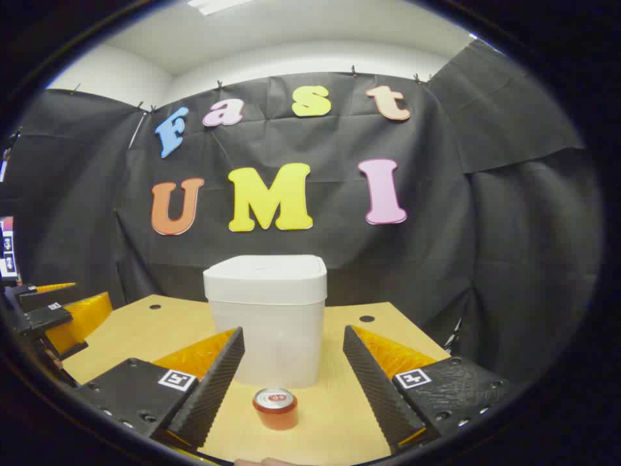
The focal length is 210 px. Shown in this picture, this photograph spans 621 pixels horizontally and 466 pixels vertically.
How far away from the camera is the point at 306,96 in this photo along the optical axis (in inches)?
32.02

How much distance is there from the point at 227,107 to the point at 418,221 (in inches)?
43.69

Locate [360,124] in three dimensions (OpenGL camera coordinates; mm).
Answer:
(232, 545, -788)

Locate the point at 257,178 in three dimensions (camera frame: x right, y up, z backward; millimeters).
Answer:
(-214, 258, -814)

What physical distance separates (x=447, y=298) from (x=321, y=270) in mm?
759

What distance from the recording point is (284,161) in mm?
813

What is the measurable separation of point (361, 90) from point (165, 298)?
151.4 cm

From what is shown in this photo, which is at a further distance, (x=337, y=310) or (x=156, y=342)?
(x=337, y=310)

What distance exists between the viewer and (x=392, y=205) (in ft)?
2.467

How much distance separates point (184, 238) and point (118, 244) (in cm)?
46.4

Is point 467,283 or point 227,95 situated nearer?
point 467,283

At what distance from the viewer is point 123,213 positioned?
0.776 m

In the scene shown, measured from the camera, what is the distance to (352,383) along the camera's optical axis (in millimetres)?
329

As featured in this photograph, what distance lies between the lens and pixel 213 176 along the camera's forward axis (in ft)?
2.714

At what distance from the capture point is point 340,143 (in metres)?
0.801

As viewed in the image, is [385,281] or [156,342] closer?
[156,342]

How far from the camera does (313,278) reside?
0.293 m

